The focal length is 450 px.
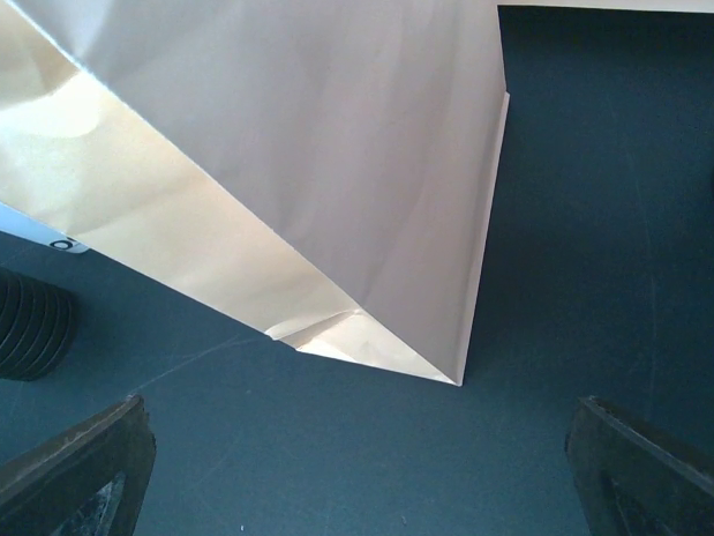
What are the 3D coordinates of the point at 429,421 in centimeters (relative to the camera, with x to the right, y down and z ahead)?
(4.3, 9.0, 26.6)

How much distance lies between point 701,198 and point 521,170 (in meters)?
0.100

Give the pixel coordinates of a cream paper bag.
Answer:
[306, 162]

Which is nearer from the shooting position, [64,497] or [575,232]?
[64,497]

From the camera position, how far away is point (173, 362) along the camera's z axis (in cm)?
34.9

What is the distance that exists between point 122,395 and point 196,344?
76 millimetres

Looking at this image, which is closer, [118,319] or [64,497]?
[64,497]

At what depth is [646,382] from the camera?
23.5 centimetres

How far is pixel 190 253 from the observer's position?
155mm

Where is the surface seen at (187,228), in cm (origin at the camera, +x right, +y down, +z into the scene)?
(-5.3, -1.3, 14.1)

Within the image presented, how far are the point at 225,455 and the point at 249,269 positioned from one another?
0.617 feet

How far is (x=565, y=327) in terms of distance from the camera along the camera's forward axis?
25.9 centimetres

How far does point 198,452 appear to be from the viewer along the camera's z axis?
31.2 centimetres

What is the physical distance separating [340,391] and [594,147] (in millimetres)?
226

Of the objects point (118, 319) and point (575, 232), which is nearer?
point (575, 232)

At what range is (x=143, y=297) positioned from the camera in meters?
0.386

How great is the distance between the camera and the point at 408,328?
0.578 feet

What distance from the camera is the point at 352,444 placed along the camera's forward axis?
277mm
